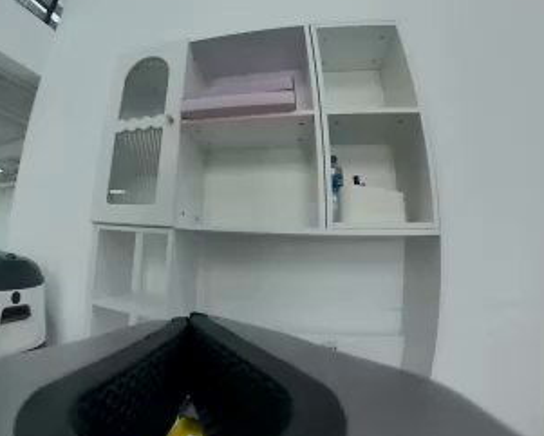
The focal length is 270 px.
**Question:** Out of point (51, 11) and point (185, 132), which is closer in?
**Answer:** Point (185, 132).

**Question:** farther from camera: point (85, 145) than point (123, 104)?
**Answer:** Yes.

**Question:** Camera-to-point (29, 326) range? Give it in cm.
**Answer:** Approximately 87 cm.

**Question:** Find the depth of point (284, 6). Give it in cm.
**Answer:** Approximately 106 cm.

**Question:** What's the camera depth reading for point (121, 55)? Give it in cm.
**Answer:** Approximately 79 cm.

